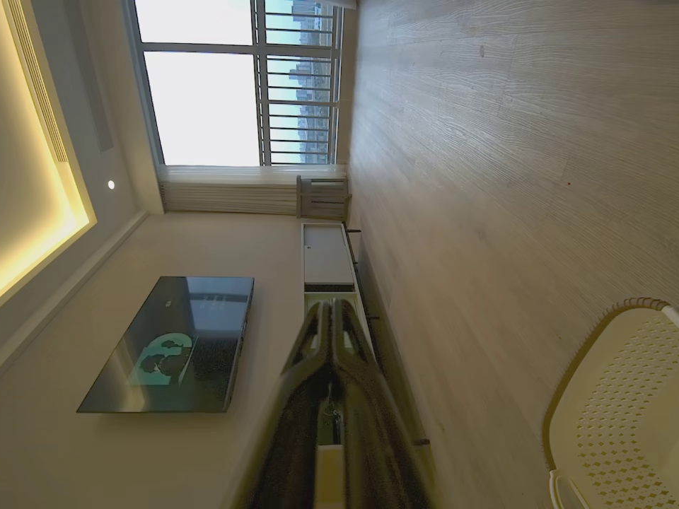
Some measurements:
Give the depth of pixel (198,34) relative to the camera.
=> 148.7 in from the camera.
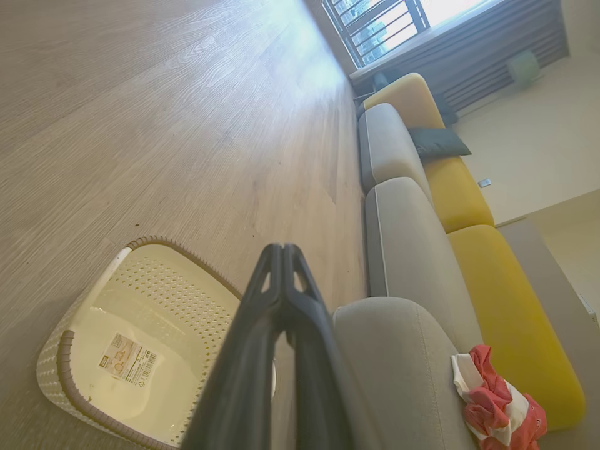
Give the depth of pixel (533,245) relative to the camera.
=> 75.8 in from the camera.
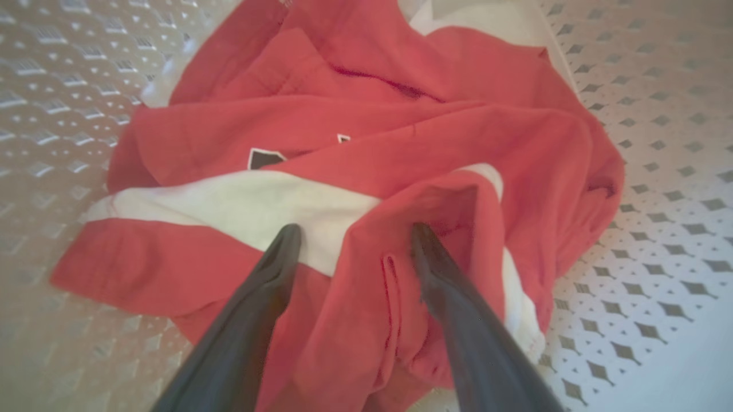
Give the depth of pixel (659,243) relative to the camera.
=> 4.9 in from the camera.
